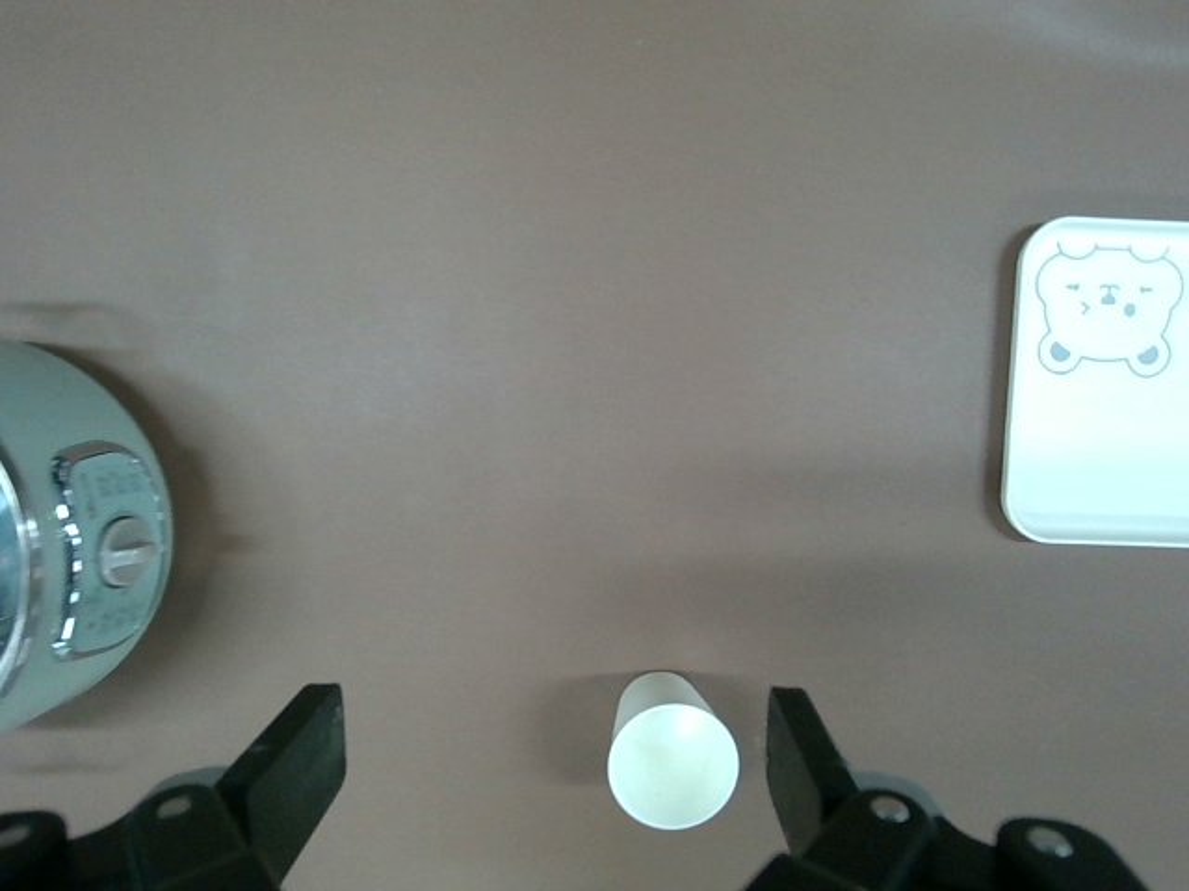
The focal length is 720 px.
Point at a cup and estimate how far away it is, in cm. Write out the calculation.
Location: (675, 756)
Opposite edges: (673, 674), (673, 828)
Size in the image = 828 - 674 = 154 px
Actual size: about 9.4 cm
Depth = focal length * actual size / size in the image = 720 * 9.4 / 154 = 43.9 cm
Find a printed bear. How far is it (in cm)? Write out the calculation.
Location: (1108, 297)
Opposite edges: (1107, 360), (1110, 247)
Size in the image = sqrt((1110 - 1107)^2 + (360 - 247)^2) = 113 px
Actual size: about 7.7 cm
Depth = focal length * actual size / size in the image = 720 * 7.7 / 113 = 49.1 cm
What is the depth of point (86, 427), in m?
0.415
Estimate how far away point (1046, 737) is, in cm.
51.0
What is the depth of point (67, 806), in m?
0.501
